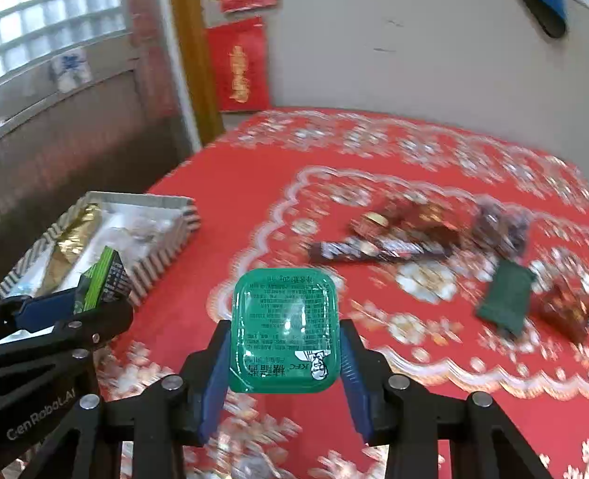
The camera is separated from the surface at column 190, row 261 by 28.9 cm.
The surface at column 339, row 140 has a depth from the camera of 49.0 cm.
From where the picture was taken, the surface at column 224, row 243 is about 30.5 cm away.
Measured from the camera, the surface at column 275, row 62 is 62.2 cm away.
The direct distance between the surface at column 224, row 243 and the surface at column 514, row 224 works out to 31.9 cm.
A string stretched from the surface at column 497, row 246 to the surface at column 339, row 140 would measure 32.7 cm.
